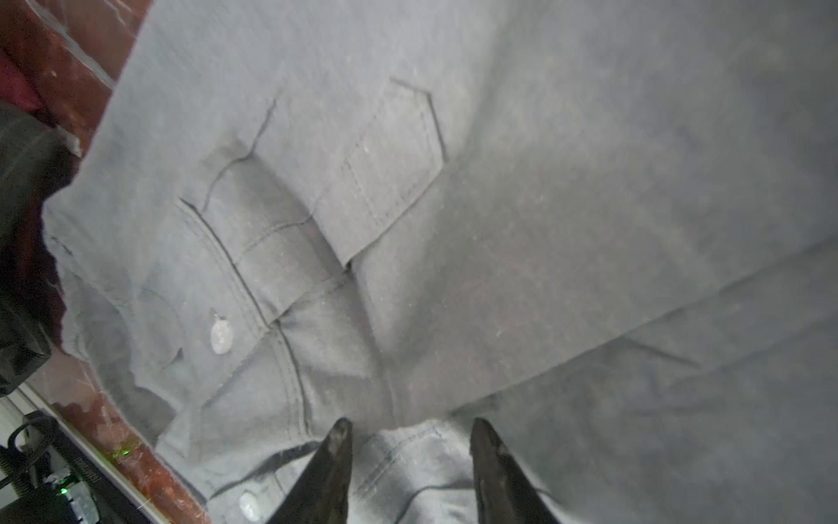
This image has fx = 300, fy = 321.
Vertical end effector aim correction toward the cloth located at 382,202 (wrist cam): up
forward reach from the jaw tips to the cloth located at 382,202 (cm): 4
